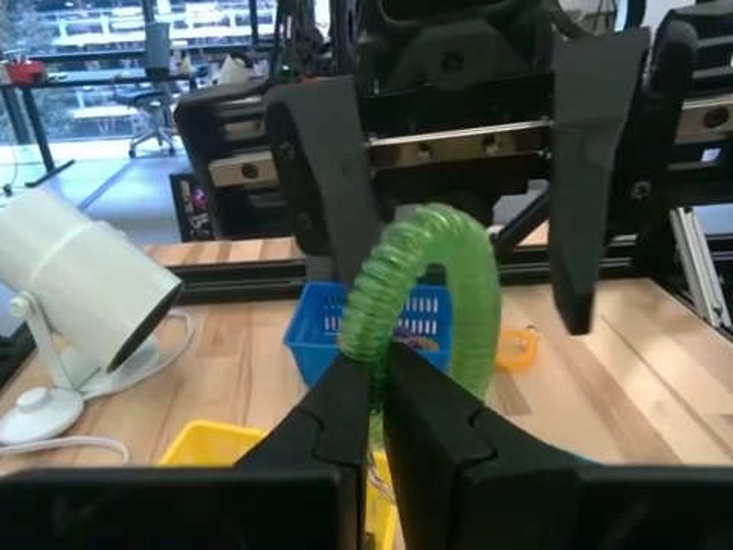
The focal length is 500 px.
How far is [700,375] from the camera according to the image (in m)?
0.468

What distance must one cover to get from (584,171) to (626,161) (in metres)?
0.032

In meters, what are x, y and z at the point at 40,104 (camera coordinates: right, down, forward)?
(-2.420, -1.265, 3.494)

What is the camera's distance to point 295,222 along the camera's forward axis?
167 millimetres

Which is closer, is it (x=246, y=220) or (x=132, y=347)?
(x=246, y=220)

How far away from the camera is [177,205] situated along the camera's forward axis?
7.864 ft

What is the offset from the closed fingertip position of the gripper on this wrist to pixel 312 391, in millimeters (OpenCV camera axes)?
(-11, -1, -30)

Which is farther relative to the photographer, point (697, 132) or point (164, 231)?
point (164, 231)

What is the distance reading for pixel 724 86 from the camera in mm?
145

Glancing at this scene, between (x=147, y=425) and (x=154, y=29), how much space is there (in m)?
3.619

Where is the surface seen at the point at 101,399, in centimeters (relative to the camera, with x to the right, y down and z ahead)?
(-24.6, 11.6, 44.0)

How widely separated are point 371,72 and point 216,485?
14.9cm

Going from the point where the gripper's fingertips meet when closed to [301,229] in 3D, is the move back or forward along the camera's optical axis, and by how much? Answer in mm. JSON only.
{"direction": "forward", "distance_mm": 58}

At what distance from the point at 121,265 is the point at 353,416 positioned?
40.4 cm

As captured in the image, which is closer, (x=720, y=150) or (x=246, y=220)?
(x=720, y=150)

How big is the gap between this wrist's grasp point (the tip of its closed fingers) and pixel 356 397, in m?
0.033

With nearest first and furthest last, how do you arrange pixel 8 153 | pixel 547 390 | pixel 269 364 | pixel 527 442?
pixel 527 442 < pixel 547 390 < pixel 269 364 < pixel 8 153

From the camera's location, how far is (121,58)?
3.387m

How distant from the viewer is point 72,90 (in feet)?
11.379

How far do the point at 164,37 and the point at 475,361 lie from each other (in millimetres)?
3874

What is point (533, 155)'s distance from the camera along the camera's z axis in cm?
15.9

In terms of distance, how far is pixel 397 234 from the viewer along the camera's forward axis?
96 millimetres

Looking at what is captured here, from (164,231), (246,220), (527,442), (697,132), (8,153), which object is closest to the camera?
(527,442)

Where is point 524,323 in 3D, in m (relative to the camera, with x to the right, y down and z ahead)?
(0.169, 0.052, 0.546)

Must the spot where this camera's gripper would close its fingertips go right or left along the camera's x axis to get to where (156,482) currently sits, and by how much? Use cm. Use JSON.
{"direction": "left", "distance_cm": 1.7}

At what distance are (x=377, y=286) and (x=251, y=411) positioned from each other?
1.210 ft

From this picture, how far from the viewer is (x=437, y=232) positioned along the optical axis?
96 mm
